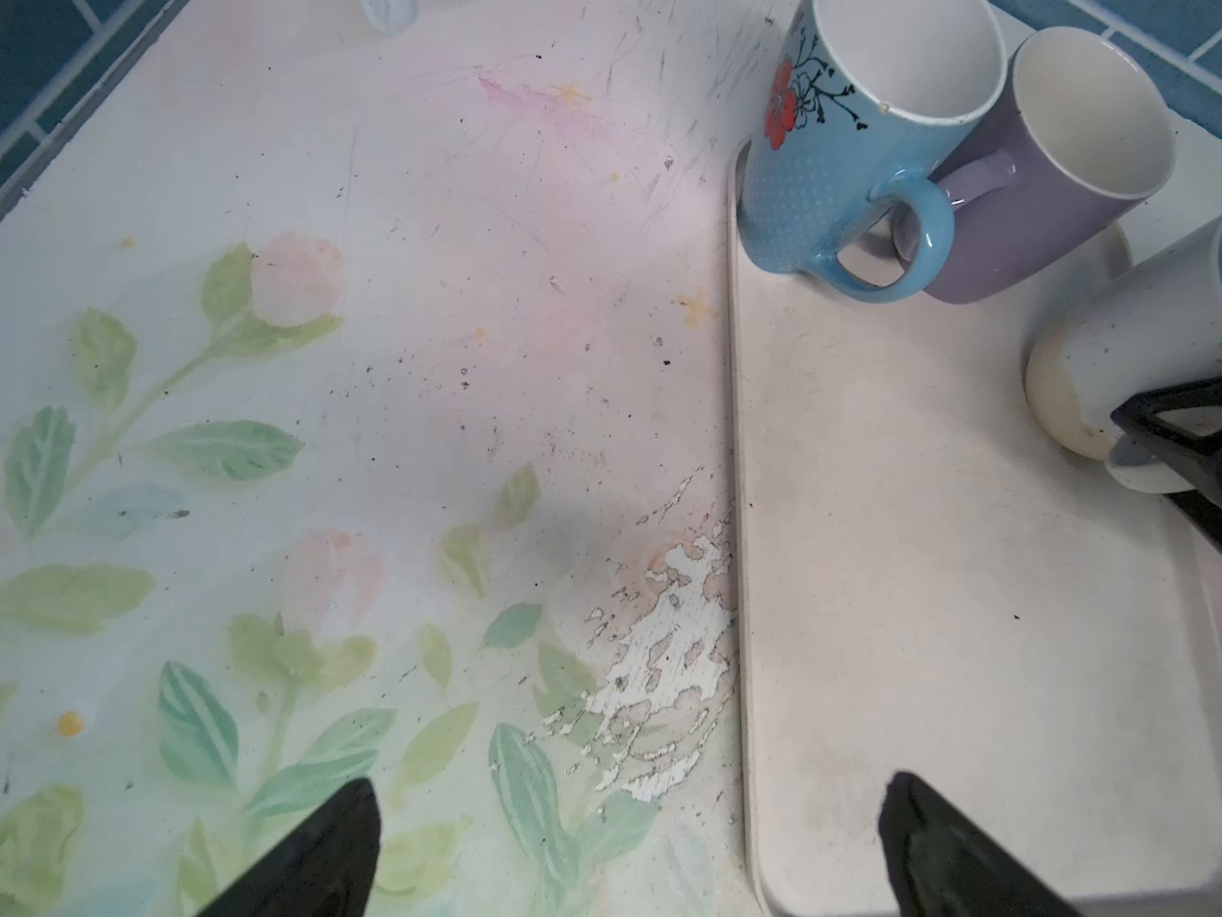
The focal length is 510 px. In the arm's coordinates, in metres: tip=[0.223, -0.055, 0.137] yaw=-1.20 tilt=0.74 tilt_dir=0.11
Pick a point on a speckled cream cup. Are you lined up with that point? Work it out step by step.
Speckled cream cup: at (1197, 317)
Where the gripper would land if it went straight down: (560, 691)
Error right in the image ≈ 0.249 m
Error up in the image ≈ 0.139 m
Image right, in the arm's axes = (cos(yaw), sin(yaw)) = (cos(-1.20), sin(-1.20)) = (0.362, -0.932)
Image up, in the arm's axes = (-sin(yaw), cos(yaw)) = (0.932, 0.362)
Move = error right × image right + error up × image up = 0.249 × (0.362, -0.932) + 0.139 × (0.932, 0.362) = (0.220, -0.182) m
New position = tip + move = (0.223, -0.055) + (0.220, -0.182) = (0.443, -0.237) m
Length of the move = √(0.220² + (-0.182)²) = 0.286 m
Lined up (within 0.02 m)? 0.286 ≥ 0.02, so no
